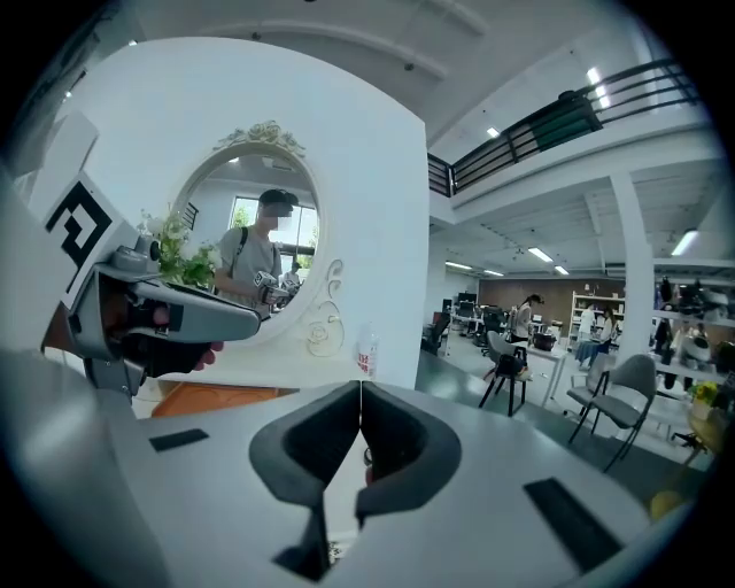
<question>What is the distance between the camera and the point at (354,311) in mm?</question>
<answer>about 543mm</answer>
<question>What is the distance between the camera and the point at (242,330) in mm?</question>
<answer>about 128mm</answer>
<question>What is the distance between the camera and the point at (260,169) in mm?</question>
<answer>about 432mm</answer>
